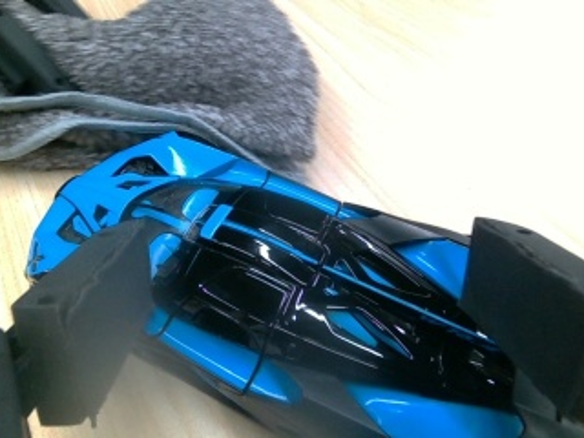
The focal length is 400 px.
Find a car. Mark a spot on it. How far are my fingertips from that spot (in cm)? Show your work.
Where the fingertips would meet: at (304, 241), depth ≈ 11.2 cm
Car: at (307, 316), depth ≈ 8.0 cm
Ahead = object depth − fingertip depth = 8.0 − 11.2 = -3.2 cm
Right of the fingertips ≈ -0.2 cm
Down from the fingertips ≈ 1.3 cm
Distance = √(ahead² + right² + down²) = √((-3.2)² + (-0.2)² + 1.3²) = 3.5 cm
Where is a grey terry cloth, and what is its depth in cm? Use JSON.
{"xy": [198, 66], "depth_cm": 13.8}
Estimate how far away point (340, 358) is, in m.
0.078
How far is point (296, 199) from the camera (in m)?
0.104
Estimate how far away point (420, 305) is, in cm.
8.5
